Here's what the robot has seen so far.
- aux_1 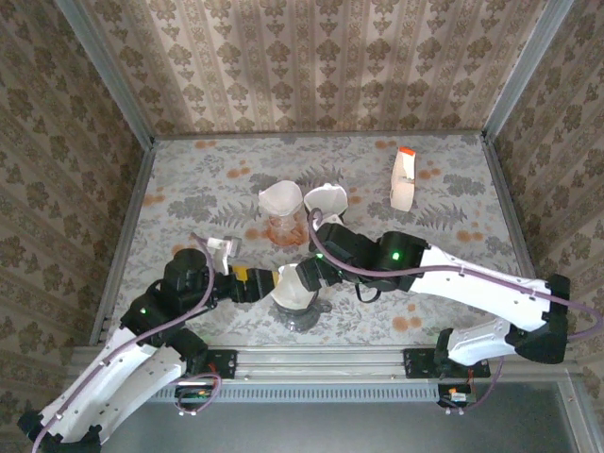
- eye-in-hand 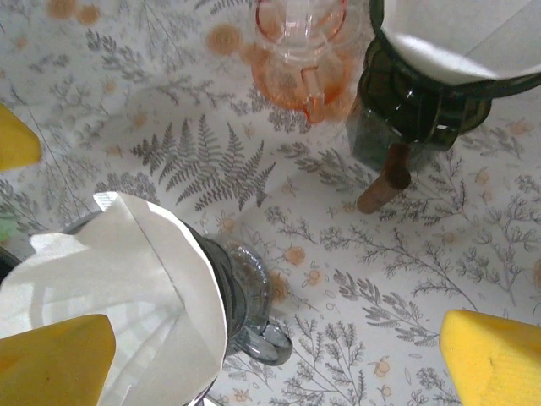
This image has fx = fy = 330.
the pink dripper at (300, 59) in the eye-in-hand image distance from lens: 258 mm
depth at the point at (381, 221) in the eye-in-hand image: 317 mm
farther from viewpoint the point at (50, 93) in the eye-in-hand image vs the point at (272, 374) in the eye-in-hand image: the point at (50, 93) in the eye-in-hand image
